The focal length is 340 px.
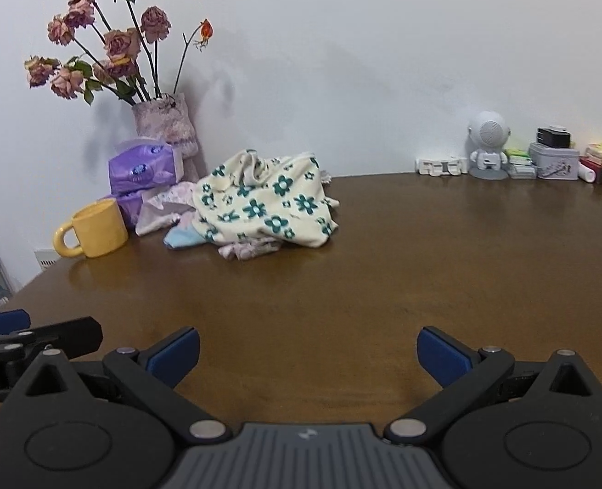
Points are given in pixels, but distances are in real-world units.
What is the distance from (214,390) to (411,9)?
72.2 cm

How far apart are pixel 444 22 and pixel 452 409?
73.0cm

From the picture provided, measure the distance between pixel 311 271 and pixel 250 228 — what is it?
9.7 cm

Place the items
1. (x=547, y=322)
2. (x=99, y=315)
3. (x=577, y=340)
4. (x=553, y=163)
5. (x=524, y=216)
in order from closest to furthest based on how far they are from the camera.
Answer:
(x=577, y=340) → (x=547, y=322) → (x=99, y=315) → (x=524, y=216) → (x=553, y=163)

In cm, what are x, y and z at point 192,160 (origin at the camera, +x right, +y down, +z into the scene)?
(-25.1, -19.5, 75.1)

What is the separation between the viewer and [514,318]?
0.256 m

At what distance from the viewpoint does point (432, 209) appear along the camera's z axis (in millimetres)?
498

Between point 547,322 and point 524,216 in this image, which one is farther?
point 524,216

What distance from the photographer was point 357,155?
715 millimetres

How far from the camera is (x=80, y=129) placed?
0.838 meters

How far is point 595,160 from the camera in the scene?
20.41 inches

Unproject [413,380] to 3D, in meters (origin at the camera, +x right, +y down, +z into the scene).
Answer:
(0.081, 0.099, 0.226)

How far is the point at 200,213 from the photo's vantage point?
0.487 m

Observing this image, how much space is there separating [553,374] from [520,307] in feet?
0.811

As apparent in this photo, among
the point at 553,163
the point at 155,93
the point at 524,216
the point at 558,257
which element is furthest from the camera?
the point at 155,93

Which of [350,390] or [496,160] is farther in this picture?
[496,160]

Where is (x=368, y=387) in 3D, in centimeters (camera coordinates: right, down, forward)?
(4.8, 10.3, 22.8)

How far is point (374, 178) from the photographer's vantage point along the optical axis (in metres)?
0.681

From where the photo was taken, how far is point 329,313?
1.033 feet

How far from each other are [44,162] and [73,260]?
0.680 metres

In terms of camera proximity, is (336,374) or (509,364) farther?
(336,374)

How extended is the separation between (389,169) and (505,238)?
0.371 meters

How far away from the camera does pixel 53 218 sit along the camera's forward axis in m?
1.026
